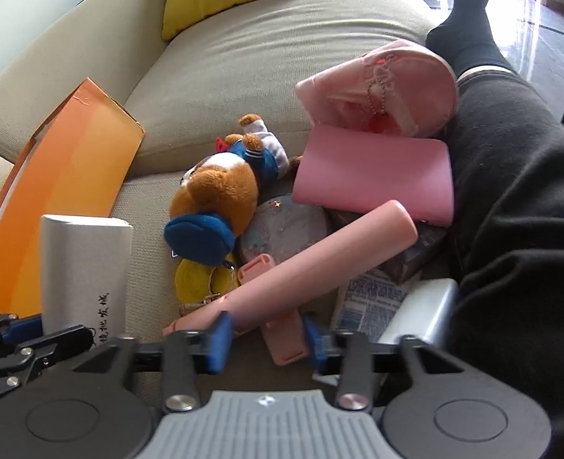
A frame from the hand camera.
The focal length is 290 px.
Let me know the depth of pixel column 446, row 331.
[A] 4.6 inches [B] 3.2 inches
A
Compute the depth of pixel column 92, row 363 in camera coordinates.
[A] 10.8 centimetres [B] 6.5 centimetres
B
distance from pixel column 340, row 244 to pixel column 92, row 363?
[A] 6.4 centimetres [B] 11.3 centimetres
B
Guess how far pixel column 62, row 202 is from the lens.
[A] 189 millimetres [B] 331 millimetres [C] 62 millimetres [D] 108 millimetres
A
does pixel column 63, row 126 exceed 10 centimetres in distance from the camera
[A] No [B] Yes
B
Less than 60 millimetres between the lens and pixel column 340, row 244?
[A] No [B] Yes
A
